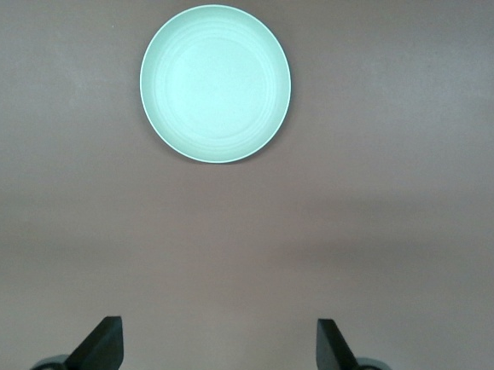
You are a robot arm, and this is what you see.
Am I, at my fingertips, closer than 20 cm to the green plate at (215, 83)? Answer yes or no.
no
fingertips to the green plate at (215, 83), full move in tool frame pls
3.1 cm to the left, 20.9 cm up and 37.5 cm forward
